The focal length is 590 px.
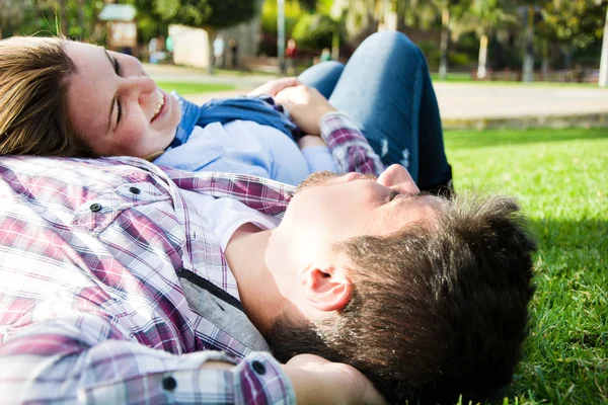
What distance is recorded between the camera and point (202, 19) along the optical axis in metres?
34.5

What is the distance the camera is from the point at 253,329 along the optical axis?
1.72 meters

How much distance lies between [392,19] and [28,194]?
1686 inches

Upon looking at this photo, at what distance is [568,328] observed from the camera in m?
2.09

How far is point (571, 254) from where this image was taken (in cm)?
303

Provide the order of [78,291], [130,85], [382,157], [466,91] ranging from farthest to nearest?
1. [466,91]
2. [382,157]
3. [130,85]
4. [78,291]

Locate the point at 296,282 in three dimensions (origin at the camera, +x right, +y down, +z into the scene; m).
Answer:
(-0.02, 0.23, 1.70)

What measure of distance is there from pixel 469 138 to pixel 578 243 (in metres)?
8.35

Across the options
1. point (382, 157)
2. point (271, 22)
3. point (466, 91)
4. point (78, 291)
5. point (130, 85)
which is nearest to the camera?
point (78, 291)

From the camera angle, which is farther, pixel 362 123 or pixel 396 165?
pixel 362 123

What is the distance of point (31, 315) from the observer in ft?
4.94

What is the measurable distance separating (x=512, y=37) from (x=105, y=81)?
188ft

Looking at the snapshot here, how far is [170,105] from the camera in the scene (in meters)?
2.74

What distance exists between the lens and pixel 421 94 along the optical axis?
3562 millimetres

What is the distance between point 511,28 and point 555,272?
5482 cm

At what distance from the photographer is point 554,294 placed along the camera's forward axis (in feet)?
8.09

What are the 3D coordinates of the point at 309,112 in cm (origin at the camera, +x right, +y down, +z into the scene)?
(3, -48, 315)

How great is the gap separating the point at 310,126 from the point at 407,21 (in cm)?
4527

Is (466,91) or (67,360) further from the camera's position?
(466,91)

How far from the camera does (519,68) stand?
5259 cm

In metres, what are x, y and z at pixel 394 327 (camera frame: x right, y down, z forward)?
(0.22, 0.31, 1.45)

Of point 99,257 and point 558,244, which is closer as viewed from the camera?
point 99,257

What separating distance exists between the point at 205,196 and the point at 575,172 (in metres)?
4.88
